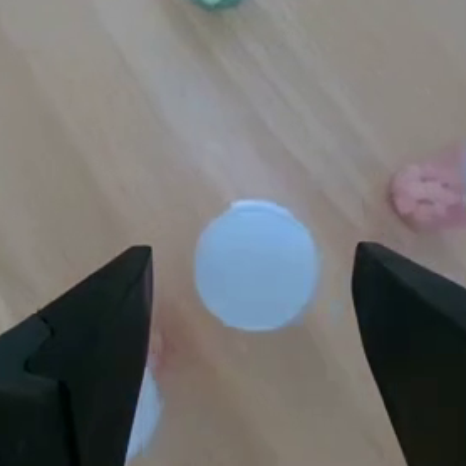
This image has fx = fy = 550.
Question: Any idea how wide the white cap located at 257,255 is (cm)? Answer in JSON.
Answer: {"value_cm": 2.5}

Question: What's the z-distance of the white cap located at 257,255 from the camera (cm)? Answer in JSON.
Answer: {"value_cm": 11.2}

